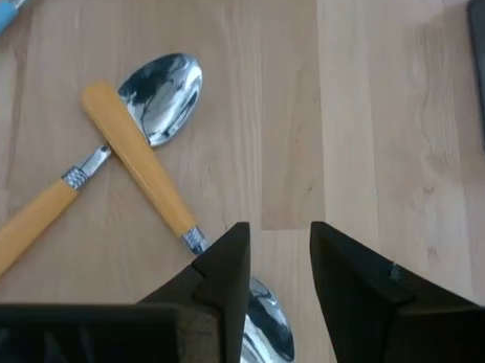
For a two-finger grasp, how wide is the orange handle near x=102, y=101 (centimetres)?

1.7

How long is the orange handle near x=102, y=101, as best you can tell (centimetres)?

9.5

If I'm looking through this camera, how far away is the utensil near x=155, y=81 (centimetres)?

18.9

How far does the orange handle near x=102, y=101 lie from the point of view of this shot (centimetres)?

18.4

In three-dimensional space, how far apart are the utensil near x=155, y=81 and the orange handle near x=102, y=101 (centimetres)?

3.1

